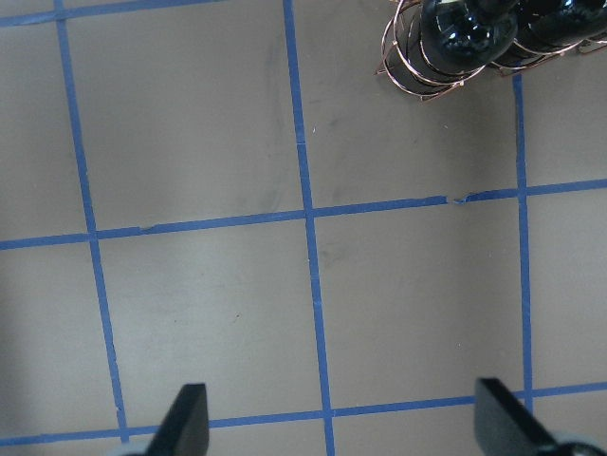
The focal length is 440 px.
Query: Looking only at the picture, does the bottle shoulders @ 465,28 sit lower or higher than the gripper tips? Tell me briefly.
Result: The bottle shoulders @ 465,28 is higher in the picture.
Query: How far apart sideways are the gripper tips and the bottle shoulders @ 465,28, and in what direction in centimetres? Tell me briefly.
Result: Roughly 9.8 centimeters to the right.
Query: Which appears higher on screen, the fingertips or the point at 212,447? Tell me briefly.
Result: The fingertips are higher in the image.
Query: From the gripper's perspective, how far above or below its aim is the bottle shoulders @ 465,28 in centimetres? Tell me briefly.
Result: About 18.2 centimeters up.
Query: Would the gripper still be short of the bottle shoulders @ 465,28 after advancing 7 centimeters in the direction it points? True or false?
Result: True
